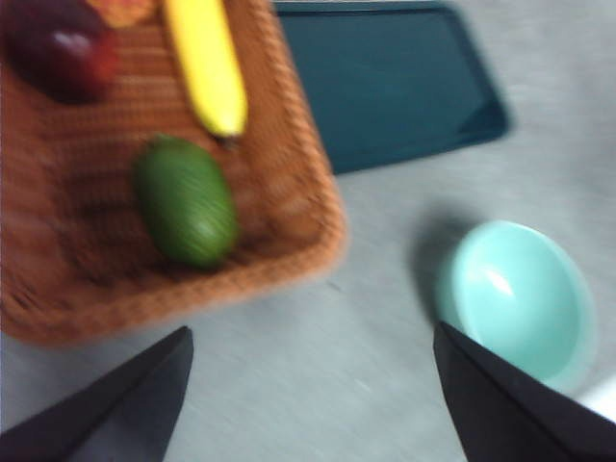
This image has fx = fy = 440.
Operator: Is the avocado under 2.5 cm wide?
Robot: no
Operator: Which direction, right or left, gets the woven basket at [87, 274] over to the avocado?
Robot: right
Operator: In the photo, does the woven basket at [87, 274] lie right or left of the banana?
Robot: left
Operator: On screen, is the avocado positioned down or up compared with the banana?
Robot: down
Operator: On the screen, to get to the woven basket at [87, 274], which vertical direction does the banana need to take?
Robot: down
